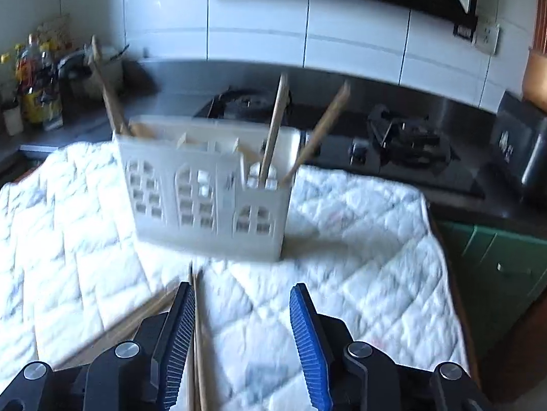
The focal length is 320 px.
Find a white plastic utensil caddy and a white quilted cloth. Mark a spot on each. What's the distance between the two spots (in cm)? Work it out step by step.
White plastic utensil caddy: at (190, 173), depth ≈ 30.9 cm
White quilted cloth: at (54, 265), depth ≈ 34.7 cm
Offset across the image ≈ 21.4 cm
Depth offset = 34.7 − 30.9 = 3.8 cm
Straight-line distance = √(offset across the image² + depth offset²) = √(21.4² + 3.8²) = 21.7 cm
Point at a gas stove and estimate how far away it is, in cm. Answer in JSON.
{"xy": [403, 150], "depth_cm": 69.6}
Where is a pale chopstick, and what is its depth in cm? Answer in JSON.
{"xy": [318, 136], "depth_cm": 24.2}
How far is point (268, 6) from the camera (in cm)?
84.7
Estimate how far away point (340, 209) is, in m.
0.458
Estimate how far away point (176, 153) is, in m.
0.298
